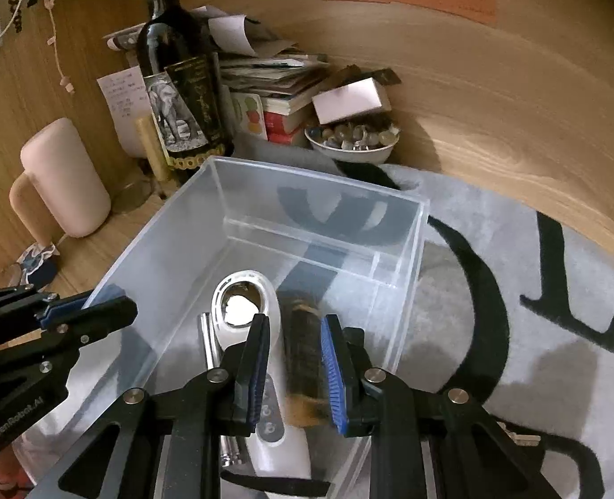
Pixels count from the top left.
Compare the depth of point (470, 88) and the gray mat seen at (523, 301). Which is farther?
Point (470, 88).
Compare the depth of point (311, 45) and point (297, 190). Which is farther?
Point (311, 45).
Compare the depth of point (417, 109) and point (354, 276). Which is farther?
Point (417, 109).
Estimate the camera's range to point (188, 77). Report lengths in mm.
Around 191 millimetres.
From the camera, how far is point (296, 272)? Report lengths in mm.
Around 217 millimetres.
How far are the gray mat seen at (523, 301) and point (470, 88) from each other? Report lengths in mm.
Around 233 millimetres.
